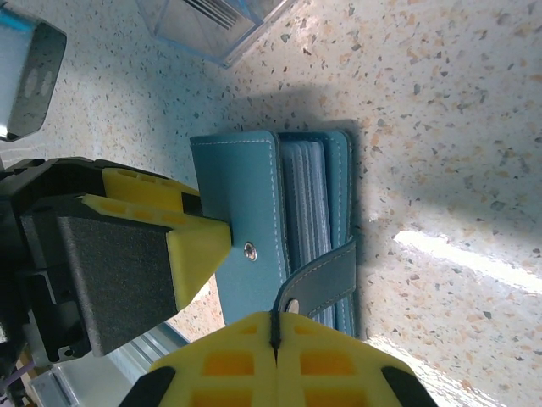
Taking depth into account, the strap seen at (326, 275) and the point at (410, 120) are 0.062 m apart.
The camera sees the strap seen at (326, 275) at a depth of 0.122 m.
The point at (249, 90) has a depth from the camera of 0.153 m.
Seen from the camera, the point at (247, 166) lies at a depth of 0.135 m.
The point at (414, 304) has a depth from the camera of 0.131 m.
